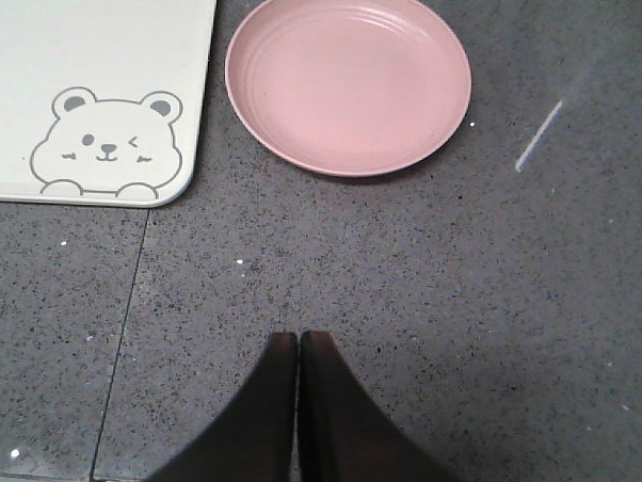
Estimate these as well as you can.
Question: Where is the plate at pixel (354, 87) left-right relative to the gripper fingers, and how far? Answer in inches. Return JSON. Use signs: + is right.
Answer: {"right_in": 2.0}

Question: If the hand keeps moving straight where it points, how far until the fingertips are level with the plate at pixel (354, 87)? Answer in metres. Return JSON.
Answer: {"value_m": 0.361}

